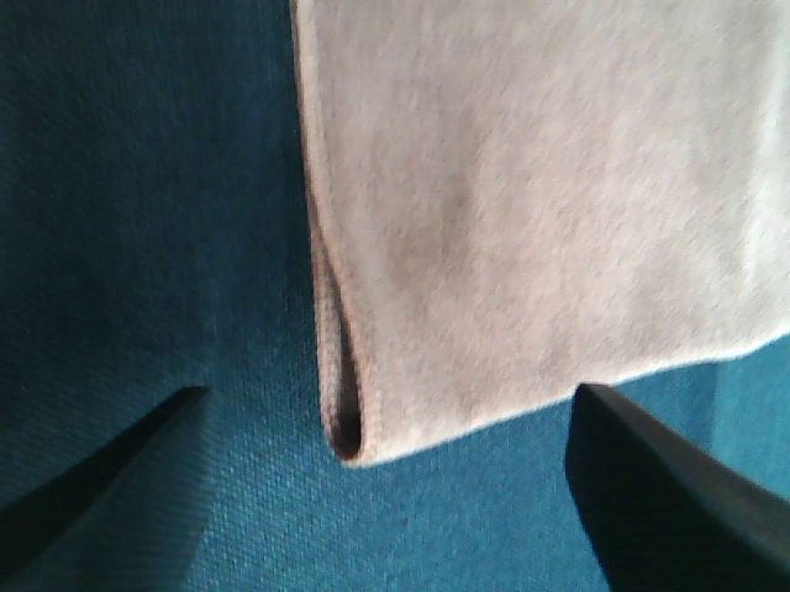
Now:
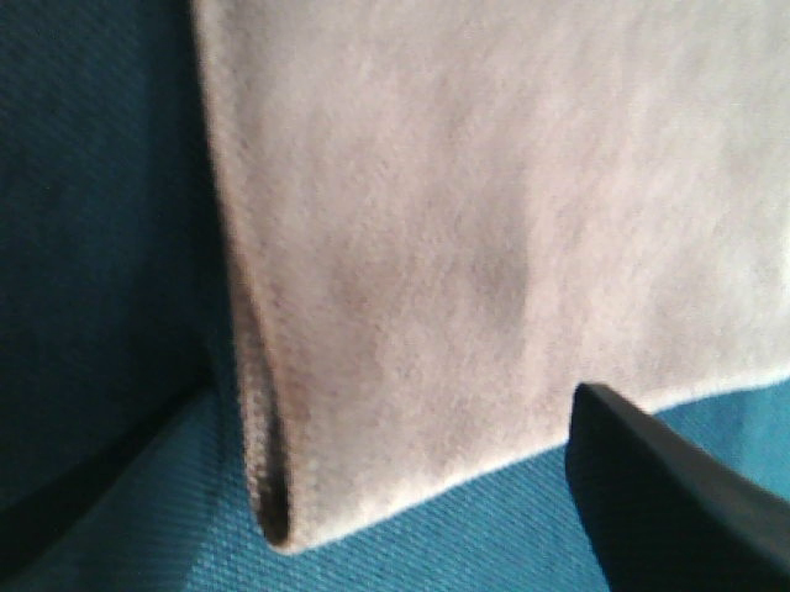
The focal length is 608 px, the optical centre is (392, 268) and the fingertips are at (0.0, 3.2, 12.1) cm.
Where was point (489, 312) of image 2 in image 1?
[505, 290]
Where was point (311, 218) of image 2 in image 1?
[374, 213]
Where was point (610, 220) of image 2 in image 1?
[599, 219]
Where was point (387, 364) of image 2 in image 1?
[428, 327]
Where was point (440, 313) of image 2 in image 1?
[467, 290]
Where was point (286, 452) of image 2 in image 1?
[361, 383]
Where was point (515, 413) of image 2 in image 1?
[525, 373]
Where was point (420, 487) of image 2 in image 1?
[453, 424]
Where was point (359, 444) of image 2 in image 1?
[409, 385]
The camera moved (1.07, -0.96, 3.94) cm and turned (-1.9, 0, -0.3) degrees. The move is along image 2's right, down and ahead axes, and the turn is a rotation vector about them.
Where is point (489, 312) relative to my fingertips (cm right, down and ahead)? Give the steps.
Same point in image 1: (505, 290)
Lens distortion: small
With the camera's turn undone = (505, 290) rotated by (1.9, 0, 0.3) degrees = (505, 270)
Parallax in y = 270 - 312 = -42 px
Pixels from centre = 270 - 268 = 2 px
Depth = (focal length * move down - pixels from centre * move ahead) / parallax = (608 * (-0.96) - 2 * 3.94) / (-42) = (-583.68 - 7.88) / (-42) = -591.56 / (-42) = 14.1 cm
Right of the camera = (x - centre x) * depth / focal length = (489 - 392) * 14.1 / 608 = 2.2 cm
Down from the camera = (y - centre y) * depth / focal length = (312 - 268) * 14.1 / 608 = 1.0 cm
Offset = (right, down, depth) - fingertips = (2.2, 1.0, 14.1) - (0.0, 3.2, 12.1) = (2.2, -2.2, 2.0) cm
Would the fingertips close on that exact spot? no
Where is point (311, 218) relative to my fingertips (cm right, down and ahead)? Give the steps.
Same point in image 1: (374, 213)
Lens distortion: small
With the camera's turn undone = (374, 213) rotated by (1.9, 0, 0.3) degrees = (374, 193)
Parallax in x = 374 - 311 = 63 px
Pixels from centre = 374 - 392 = -18 px
Depth = (focal length * move right - pixels from centre * move ahead) / parallax = (608 * 1.07 - (-18) * 3.94) / 63 = (650.56 - (-70.92)) / 63 = 721.48 / 63 = 11.5 cm
Right of the camera = (x - centre x) * depth / focal length = (311 - 392) * 11.5 / 608 = -1.5 cm
Down from the camera = (y - centre y) * depth / focal length = (218 - 268) * 11.5 / 608 = -0.9 cm
Offset = (right, down, depth) - fingertips = (-1.5, -0.9, 11.5) - (0.0, 3.2, 12.1) = (-1.5, -4.1, -0.6) cm
Would the fingertips close on that exact spot? no
